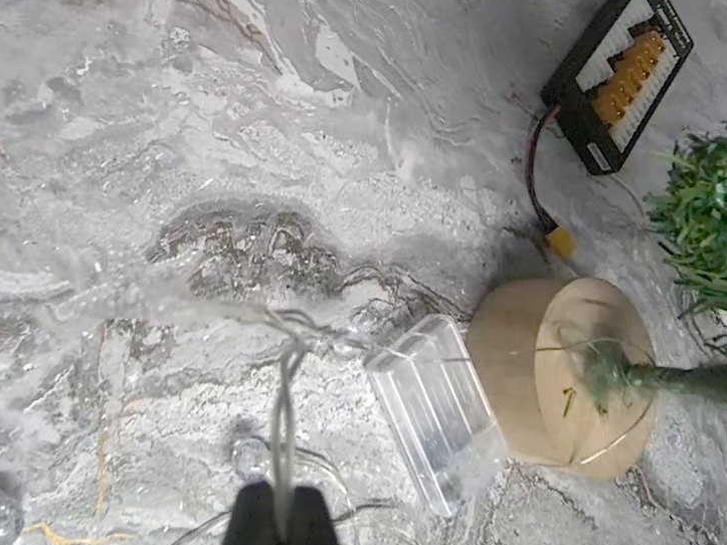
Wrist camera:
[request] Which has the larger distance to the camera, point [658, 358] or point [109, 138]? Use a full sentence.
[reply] Of point [658, 358] and point [109, 138], the camera is farther from point [658, 358].
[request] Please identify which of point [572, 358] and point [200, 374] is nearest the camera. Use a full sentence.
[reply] Out of point [572, 358] and point [200, 374], closest to the camera is point [200, 374].
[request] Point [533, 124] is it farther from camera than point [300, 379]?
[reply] yes
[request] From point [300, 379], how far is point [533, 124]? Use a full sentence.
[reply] Measured point to point, point [300, 379] and point [533, 124] are 0.22 metres apart.
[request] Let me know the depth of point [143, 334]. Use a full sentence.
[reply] Point [143, 334] lies at roughly 0.29 metres from the camera.
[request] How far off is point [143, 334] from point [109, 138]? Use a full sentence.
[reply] The estimated distance from point [143, 334] to point [109, 138] is 0.08 metres.
